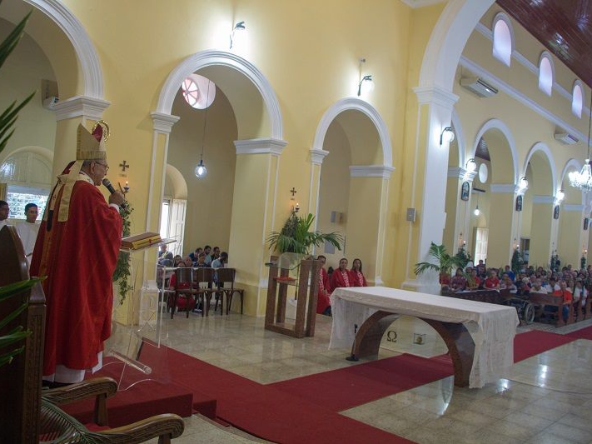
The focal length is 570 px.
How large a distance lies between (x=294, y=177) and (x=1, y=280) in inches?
350

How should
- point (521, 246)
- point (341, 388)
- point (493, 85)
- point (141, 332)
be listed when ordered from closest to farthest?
1. point (141, 332)
2. point (341, 388)
3. point (493, 85)
4. point (521, 246)

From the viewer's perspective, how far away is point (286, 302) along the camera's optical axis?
9.57m

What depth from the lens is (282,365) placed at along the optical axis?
22.1ft

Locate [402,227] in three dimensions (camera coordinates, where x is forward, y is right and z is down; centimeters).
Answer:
(1265, 237, 13)

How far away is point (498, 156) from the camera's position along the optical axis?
1770 centimetres

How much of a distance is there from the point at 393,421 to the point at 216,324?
4351 millimetres

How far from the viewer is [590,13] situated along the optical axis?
16889mm

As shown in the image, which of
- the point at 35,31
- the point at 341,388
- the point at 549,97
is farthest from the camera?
the point at 549,97

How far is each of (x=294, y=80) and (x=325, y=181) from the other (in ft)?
22.6

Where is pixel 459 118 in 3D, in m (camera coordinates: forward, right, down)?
(14.74, 4.23, -2.68)

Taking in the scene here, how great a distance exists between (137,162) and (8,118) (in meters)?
7.53

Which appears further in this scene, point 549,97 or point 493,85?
point 549,97

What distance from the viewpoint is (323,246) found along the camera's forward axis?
16.2m

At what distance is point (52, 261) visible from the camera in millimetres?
3968

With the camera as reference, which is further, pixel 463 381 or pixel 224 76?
pixel 224 76

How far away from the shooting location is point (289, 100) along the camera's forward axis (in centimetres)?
1022

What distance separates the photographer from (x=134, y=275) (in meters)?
4.54

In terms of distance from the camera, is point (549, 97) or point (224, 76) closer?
point (224, 76)

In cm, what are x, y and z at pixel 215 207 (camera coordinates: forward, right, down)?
(1653, -234, -41)

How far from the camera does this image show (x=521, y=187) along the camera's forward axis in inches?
698

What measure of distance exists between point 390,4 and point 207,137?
642cm

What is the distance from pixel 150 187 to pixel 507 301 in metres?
8.50
